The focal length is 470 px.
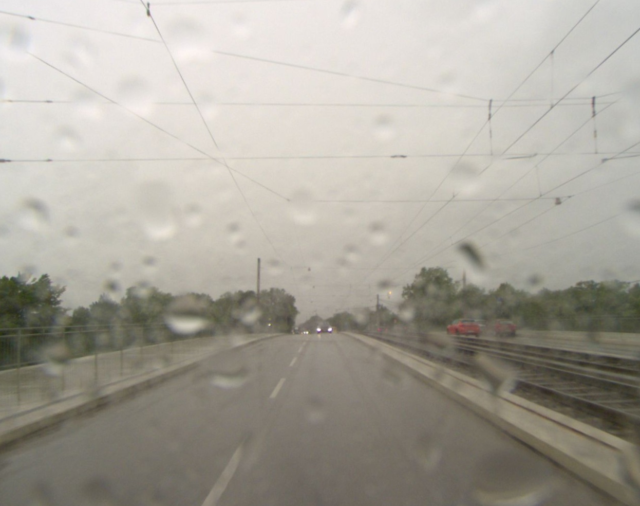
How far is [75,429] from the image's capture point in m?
7.37

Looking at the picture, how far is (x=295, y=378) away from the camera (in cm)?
1236

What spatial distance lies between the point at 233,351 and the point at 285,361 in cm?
585

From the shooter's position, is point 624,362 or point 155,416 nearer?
point 155,416

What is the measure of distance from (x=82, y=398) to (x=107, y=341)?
1083 centimetres

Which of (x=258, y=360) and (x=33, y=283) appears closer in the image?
(x=258, y=360)

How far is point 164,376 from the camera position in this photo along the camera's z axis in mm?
12510

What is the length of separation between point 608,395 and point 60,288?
53.1 metres

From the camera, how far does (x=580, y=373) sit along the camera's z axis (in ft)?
36.0

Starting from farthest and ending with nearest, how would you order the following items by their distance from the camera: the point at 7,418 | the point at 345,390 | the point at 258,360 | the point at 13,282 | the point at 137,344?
the point at 13,282, the point at 137,344, the point at 258,360, the point at 345,390, the point at 7,418

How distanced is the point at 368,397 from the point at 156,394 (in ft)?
16.2

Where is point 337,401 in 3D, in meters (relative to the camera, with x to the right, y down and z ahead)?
(0.35, 2.94, 8.94)

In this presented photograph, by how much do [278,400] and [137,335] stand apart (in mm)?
15345

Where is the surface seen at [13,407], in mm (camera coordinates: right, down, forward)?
(-5613, 2815, 8236)

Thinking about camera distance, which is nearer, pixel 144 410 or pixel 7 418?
pixel 7 418

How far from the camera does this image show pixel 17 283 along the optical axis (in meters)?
45.5

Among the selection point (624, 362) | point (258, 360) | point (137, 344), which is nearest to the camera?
point (624, 362)

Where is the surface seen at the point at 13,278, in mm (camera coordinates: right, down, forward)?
(-30346, 2683, 46244)

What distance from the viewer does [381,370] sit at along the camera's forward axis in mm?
13548

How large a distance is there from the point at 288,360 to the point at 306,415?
9644mm

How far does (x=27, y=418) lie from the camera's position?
7302 millimetres

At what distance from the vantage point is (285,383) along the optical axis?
11.5 m

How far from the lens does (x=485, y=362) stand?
567 inches
